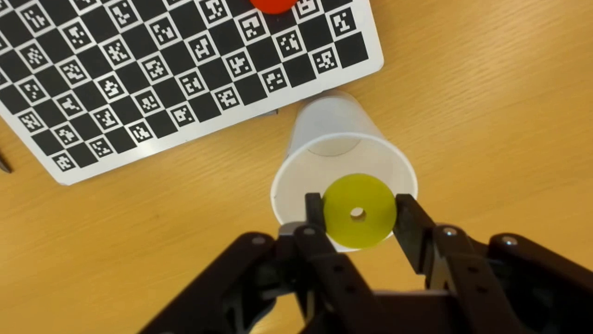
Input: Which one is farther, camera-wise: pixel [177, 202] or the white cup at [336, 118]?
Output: pixel [177, 202]
